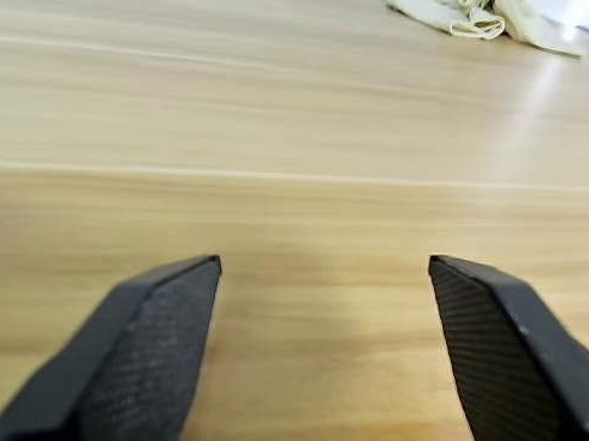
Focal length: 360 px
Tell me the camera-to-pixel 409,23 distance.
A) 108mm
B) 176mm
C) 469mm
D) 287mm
C
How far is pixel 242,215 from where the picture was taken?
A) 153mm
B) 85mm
A
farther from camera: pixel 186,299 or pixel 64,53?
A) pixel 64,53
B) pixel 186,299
A
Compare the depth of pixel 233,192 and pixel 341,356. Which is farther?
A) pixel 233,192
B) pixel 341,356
A
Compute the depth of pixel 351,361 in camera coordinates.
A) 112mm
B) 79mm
A
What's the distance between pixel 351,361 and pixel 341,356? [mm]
3mm.
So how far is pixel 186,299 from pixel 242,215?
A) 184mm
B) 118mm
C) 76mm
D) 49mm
C
